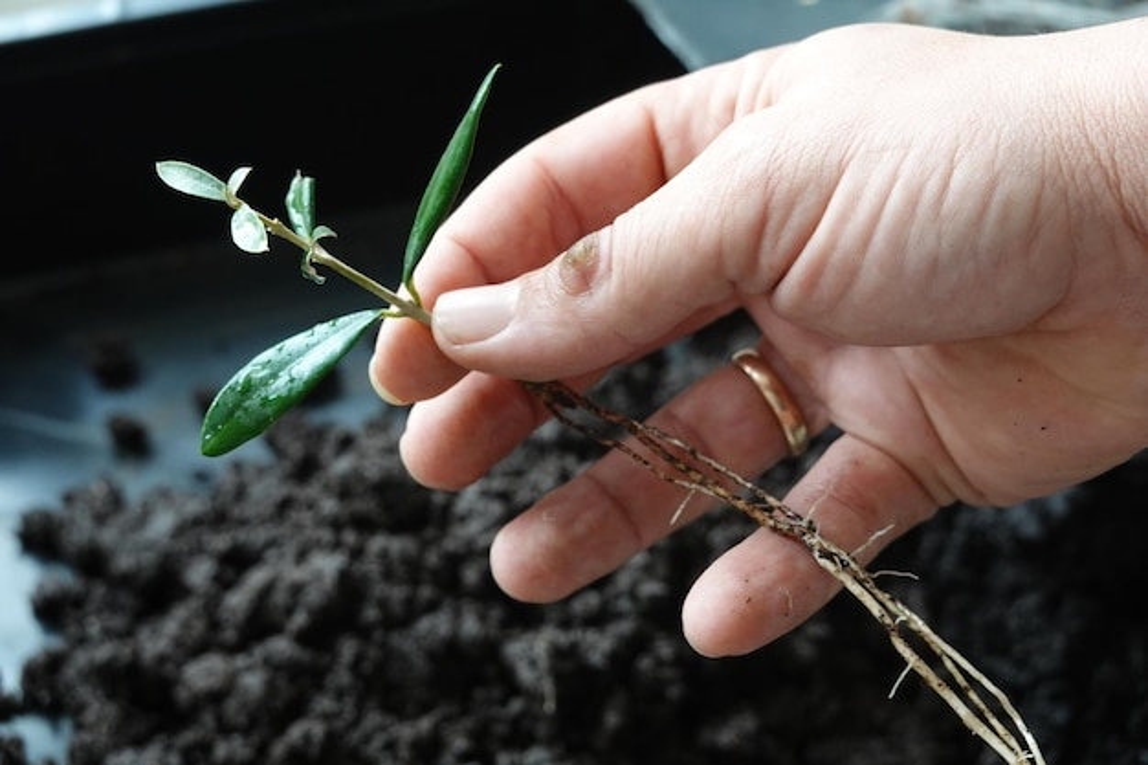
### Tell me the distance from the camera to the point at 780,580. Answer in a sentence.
Seen from the camera, the point at 780,580 lies at a depth of 32.8 cm.

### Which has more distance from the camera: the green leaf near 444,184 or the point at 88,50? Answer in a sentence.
Looking at the point at 88,50 and the green leaf near 444,184, the one further back is the point at 88,50.

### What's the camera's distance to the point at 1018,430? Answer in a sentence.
The camera is separated from the point at 1018,430 by 34.1 cm.

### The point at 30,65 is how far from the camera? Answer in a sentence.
The range from the camera to the point at 30,65 is 46.0 cm.

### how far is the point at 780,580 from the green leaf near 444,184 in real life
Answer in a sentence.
The Euclidean distance from the green leaf near 444,184 to the point at 780,580 measures 9.1 cm.

